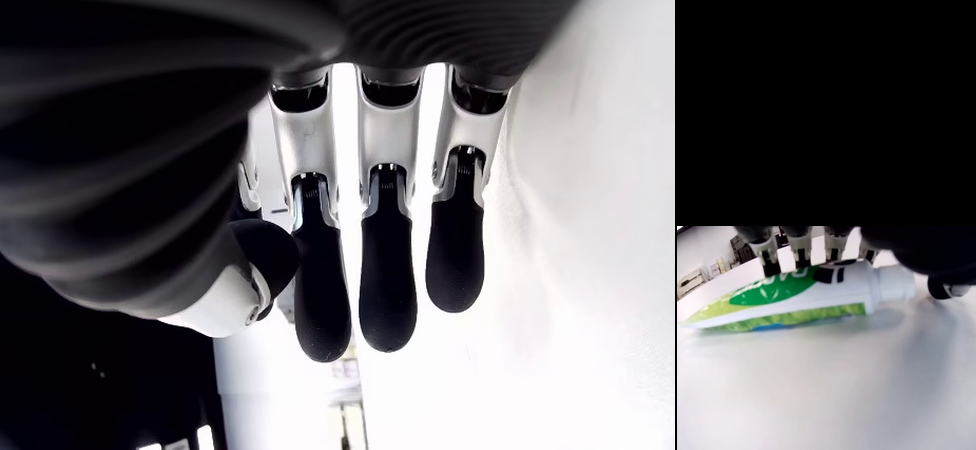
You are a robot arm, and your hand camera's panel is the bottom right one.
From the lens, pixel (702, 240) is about 147.9in away.
